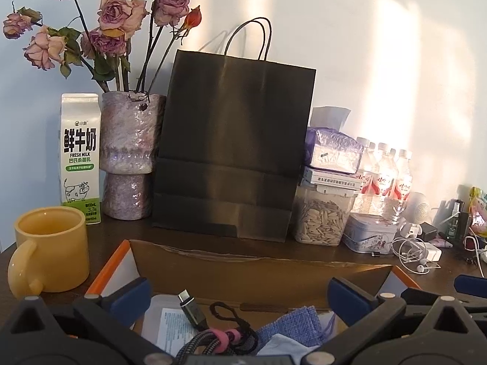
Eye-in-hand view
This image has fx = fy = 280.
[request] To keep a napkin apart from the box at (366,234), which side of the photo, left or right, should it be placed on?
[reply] left
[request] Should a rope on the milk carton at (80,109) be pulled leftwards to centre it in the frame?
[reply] no
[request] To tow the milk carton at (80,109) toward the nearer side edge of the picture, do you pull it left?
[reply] yes
